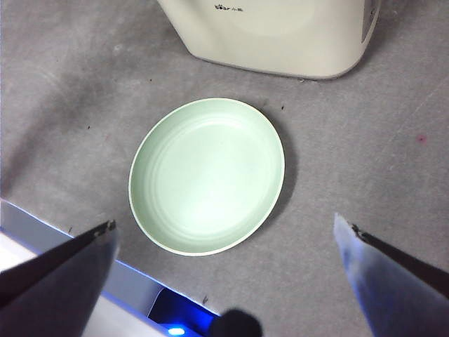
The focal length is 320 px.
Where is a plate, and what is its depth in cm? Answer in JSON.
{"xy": [207, 175], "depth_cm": 39.2}
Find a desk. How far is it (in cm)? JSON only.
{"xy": [71, 104], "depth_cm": 51.4}
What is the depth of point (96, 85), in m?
0.513
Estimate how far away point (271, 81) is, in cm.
41.7
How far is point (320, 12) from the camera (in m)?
0.286
